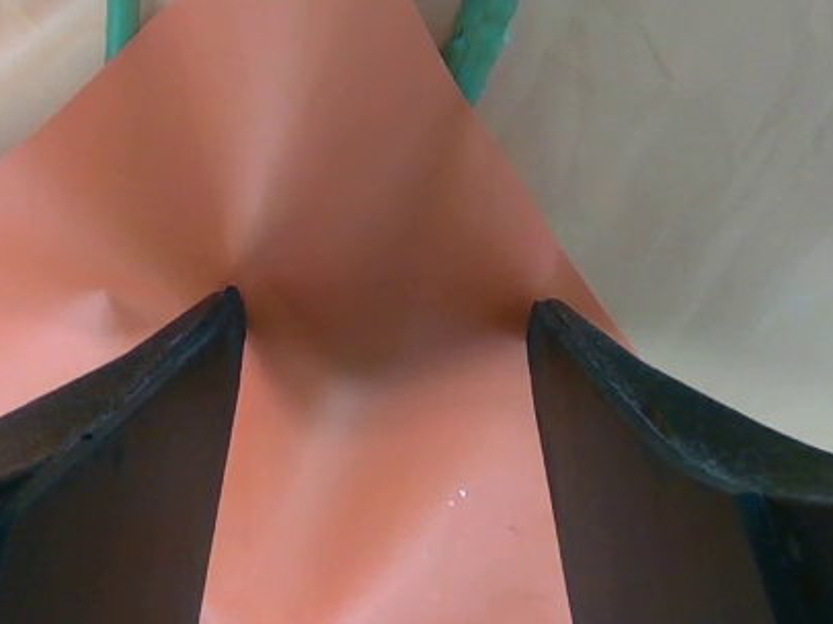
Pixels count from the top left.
Query: Which sideways direction should the gripper take to stay clear of the paper located at (280, 142)?
(a) right
(b) left
Result: a
Query: If we drive the gripper forward 4 centimetres, do the fingertips go past the point where they'd be even with the paper located at (280, 142)?
(a) No
(b) Yes
Result: b
